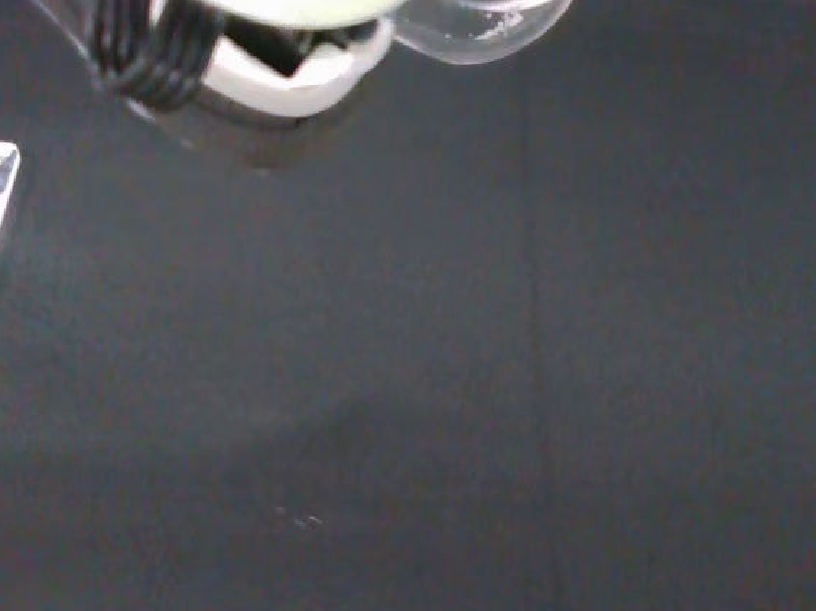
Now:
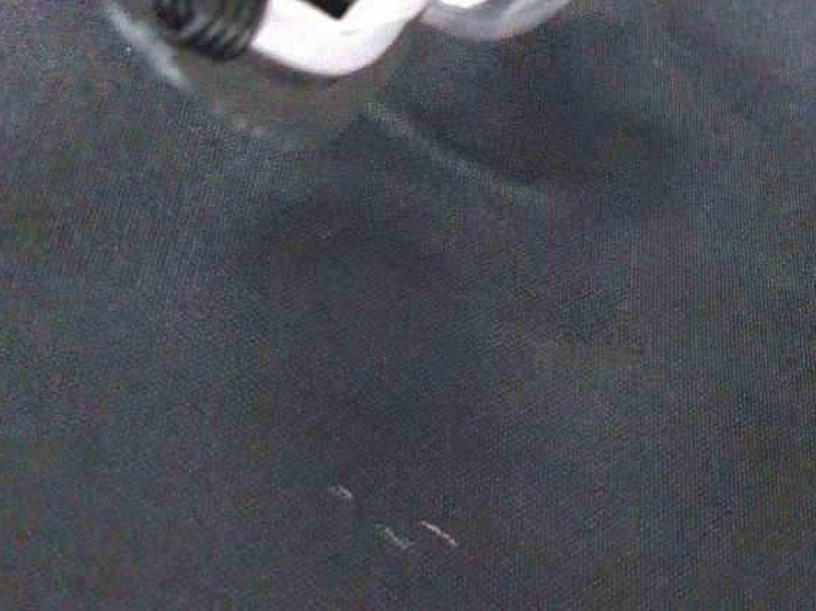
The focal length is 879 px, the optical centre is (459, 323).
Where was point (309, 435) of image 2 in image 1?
[272, 489]
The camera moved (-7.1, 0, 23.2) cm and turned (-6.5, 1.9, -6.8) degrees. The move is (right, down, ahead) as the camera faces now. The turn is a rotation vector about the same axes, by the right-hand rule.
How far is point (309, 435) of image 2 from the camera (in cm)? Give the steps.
Same point in image 1: (272, 489)
Lens distortion: small
With the camera's turn undone = (272, 489) rotated by (6.5, -1.9, 6.8) degrees = (232, 364)
Disparity in x = 232 - 309 = -77 px
Pixels from centre = 232 - 459 = -227 px
Depth = (focal length * move right - pixels from centre * move ahead) / disparity = (879 * (-7.1) - (-227) * 23.2) / (-77) = (-6240.9 - (-5266.4)) / (-77) = -974.5 / (-77) = 12.7 cm
